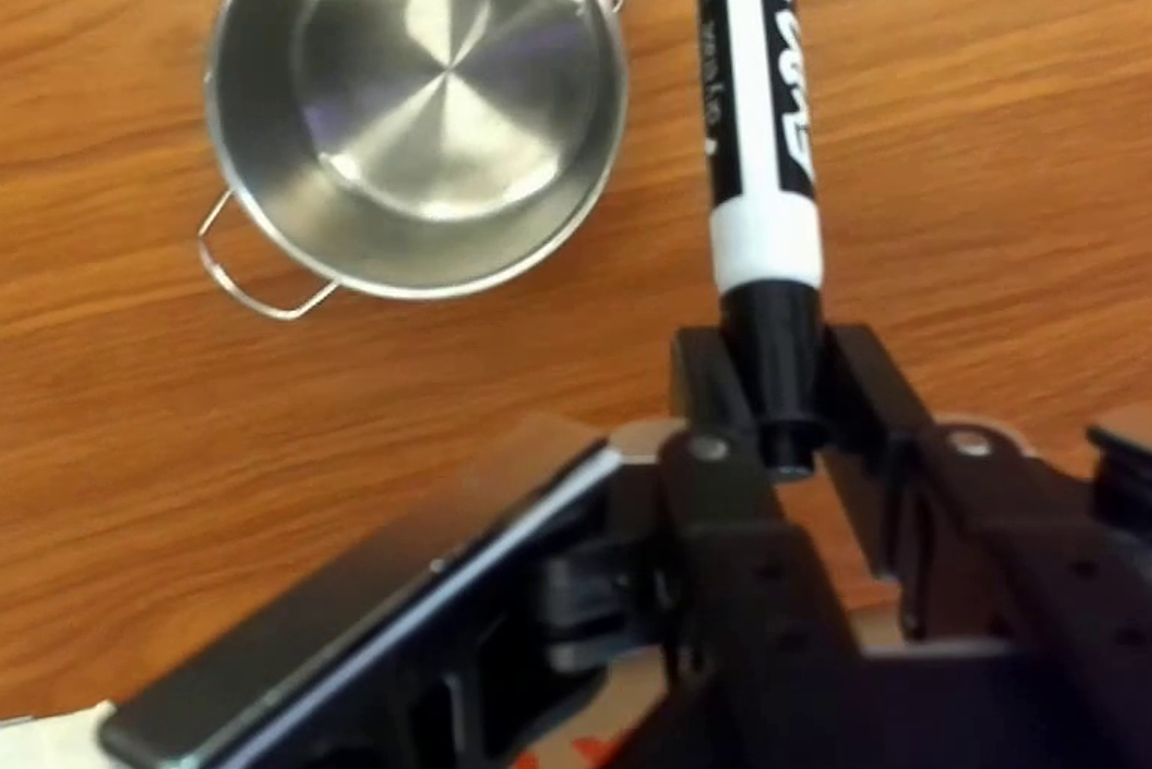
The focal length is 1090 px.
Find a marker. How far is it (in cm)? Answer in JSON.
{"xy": [767, 242], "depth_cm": 17.3}
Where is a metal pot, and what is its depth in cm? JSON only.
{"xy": [415, 55], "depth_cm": 31.5}
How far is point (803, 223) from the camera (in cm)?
17.6
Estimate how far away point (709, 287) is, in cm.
33.9
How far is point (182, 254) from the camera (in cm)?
33.6
